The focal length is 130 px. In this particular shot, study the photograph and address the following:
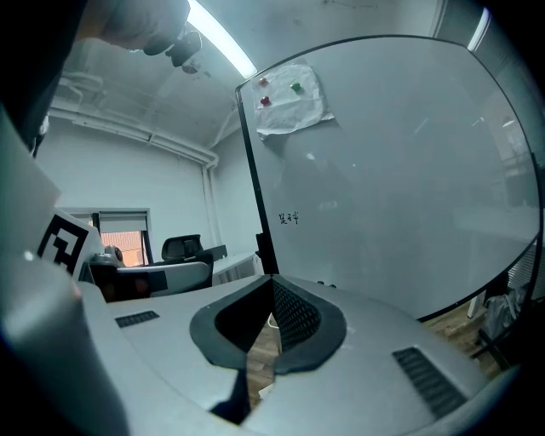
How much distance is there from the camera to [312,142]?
271 millimetres

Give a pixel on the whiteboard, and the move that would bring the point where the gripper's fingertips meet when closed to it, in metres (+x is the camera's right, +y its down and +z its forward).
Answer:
[384,169], offset (0.238, -0.143, 0.099)

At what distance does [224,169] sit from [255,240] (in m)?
1.725

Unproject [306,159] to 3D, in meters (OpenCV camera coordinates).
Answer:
(0.081, -0.125, 0.278)

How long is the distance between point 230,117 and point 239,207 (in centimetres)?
190.1

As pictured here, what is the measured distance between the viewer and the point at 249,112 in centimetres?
35.0

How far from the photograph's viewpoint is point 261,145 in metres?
0.331

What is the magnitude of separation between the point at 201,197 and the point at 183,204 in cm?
43.8

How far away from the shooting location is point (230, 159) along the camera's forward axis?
2651mm

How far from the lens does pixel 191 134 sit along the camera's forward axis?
225.4 centimetres

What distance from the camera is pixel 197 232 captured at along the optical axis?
2202mm

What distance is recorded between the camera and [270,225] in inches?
12.77

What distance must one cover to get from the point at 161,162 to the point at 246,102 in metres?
2.407

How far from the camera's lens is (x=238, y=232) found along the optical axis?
2542 millimetres

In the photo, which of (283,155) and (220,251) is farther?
(220,251)

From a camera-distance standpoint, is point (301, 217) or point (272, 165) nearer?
point (301, 217)

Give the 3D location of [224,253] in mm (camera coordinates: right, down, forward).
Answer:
(-944, 791, 2422)

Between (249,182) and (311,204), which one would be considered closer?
(311,204)
